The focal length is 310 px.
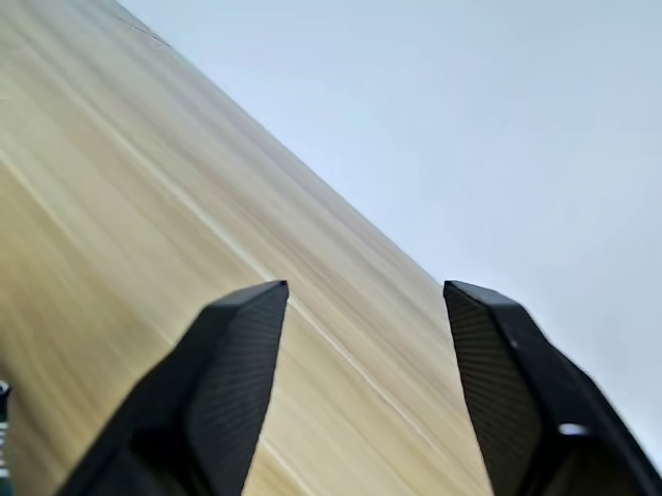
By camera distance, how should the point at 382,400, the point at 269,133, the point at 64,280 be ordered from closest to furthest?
the point at 64,280 < the point at 382,400 < the point at 269,133

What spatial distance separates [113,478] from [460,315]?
8.0 centimetres

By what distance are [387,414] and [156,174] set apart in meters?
0.303

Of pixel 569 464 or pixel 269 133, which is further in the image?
pixel 269 133

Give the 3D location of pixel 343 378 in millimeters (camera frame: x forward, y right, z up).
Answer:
(270, 5, -98)

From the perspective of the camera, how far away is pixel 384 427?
258mm

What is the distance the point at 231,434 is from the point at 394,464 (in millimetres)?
216

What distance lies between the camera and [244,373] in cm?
7.4

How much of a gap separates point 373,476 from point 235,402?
197 millimetres

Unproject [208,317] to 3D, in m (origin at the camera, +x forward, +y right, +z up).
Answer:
(0.069, -0.029, -0.012)

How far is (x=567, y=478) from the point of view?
5.3 cm

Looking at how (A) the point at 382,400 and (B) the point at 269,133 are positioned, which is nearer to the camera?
(A) the point at 382,400

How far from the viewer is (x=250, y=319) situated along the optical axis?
75mm

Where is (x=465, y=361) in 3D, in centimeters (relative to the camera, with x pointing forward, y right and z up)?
(8.4, 3.4, -2.6)

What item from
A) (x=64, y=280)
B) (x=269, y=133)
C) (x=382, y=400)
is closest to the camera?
(x=64, y=280)

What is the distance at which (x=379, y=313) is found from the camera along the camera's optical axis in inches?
15.43

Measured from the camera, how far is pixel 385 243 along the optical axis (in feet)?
1.951

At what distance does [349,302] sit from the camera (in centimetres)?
36.6

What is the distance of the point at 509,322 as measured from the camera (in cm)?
6.6

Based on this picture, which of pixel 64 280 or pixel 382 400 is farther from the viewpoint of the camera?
pixel 382 400

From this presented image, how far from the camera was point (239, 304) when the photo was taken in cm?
7.1

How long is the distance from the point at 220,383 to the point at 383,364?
0.274 metres

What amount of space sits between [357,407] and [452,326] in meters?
0.188
